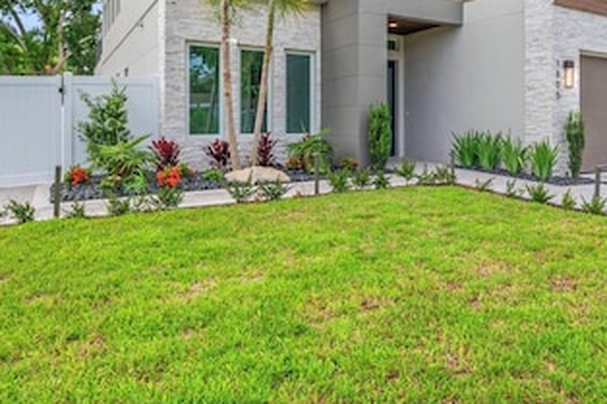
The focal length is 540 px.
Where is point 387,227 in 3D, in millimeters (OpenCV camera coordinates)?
(948, 261, 5871)

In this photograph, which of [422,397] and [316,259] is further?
[316,259]

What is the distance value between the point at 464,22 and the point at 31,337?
10196mm

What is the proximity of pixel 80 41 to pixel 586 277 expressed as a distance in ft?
93.5

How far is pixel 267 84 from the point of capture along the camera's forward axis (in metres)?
10.1

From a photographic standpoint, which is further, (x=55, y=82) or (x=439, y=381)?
(x=55, y=82)

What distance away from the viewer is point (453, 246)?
5.05 m

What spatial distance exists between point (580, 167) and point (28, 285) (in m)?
9.33

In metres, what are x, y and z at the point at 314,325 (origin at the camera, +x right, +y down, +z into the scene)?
(0.10, 0.75, 3.51)

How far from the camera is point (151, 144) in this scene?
1037 centimetres

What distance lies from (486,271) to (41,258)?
3.83 metres

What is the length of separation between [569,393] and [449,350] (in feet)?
2.27

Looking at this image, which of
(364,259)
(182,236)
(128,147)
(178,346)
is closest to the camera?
(178,346)

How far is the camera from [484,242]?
514cm

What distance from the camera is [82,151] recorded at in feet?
33.9

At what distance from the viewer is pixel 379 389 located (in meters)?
2.72

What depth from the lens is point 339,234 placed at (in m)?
5.58

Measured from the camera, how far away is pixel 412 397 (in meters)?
2.62

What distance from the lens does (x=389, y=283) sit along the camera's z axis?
415 cm

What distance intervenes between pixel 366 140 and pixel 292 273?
632 cm

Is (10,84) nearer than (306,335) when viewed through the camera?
No

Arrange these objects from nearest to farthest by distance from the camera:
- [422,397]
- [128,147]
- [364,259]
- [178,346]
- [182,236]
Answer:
[422,397] → [178,346] → [364,259] → [182,236] → [128,147]

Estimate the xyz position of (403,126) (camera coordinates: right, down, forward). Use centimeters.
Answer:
(257, -192, 1330)
